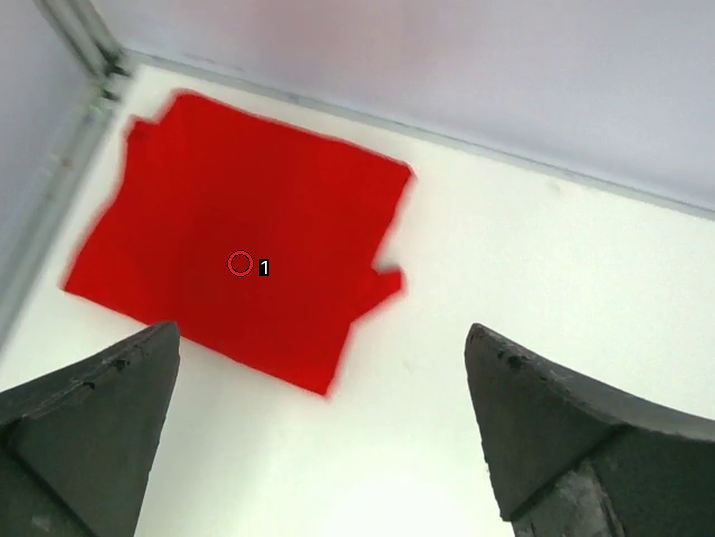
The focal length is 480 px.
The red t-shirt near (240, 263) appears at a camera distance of 16.4 inches.
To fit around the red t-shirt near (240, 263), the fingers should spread 10.5 inches.
